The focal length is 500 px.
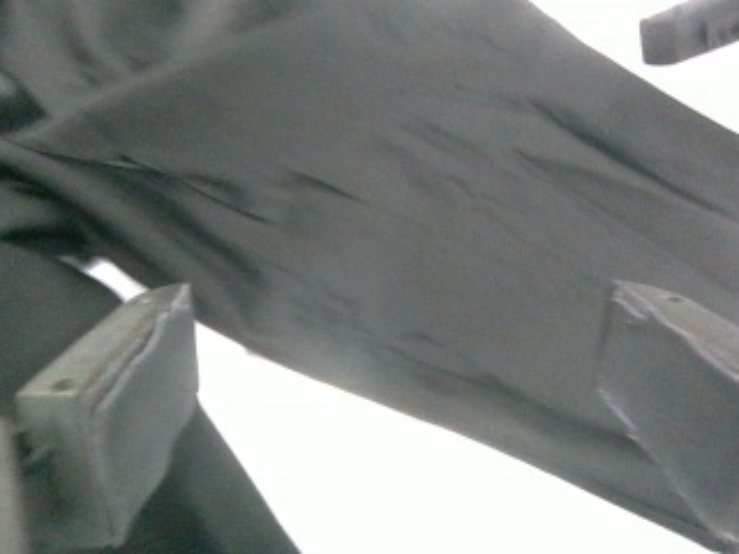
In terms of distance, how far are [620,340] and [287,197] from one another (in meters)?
0.10

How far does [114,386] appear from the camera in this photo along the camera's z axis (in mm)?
68

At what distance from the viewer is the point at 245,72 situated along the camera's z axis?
0.18 meters

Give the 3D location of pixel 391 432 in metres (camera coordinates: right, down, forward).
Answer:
(0.006, 0.040, 0.129)

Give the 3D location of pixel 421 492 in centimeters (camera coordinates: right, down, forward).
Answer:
(1.3, 5.3, 12.3)

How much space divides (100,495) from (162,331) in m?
0.03

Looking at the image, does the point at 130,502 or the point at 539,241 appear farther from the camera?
the point at 539,241

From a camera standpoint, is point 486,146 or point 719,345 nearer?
point 719,345

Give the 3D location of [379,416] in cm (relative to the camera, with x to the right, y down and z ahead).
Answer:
(0.3, 3.6, 13.0)

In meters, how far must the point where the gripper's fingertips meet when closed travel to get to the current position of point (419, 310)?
0.04

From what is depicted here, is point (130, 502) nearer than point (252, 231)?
Yes

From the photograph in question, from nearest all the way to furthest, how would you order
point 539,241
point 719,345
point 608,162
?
point 719,345 → point 539,241 → point 608,162

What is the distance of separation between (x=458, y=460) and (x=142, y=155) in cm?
12.8

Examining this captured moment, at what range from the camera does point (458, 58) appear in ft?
0.69

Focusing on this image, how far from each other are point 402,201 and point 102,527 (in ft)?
0.41

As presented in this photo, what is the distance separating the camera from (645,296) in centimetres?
8.5

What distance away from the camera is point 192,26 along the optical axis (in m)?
0.18

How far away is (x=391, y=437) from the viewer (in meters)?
0.13

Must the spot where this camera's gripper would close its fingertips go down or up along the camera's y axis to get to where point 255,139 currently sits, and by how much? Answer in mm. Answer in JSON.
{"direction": "up", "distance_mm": 53}

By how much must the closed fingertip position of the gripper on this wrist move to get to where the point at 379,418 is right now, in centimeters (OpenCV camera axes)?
(-0.2, 2.9, 1.6)

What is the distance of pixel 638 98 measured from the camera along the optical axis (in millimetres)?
223

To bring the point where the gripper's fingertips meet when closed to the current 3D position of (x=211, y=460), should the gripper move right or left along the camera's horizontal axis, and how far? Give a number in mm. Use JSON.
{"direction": "left", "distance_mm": 42}

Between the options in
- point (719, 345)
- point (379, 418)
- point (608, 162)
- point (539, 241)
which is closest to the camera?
point (719, 345)

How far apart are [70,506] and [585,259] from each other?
0.16 metres

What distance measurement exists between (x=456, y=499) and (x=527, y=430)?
0.03 metres

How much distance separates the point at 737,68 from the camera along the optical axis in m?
0.25

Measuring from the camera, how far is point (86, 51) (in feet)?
0.55
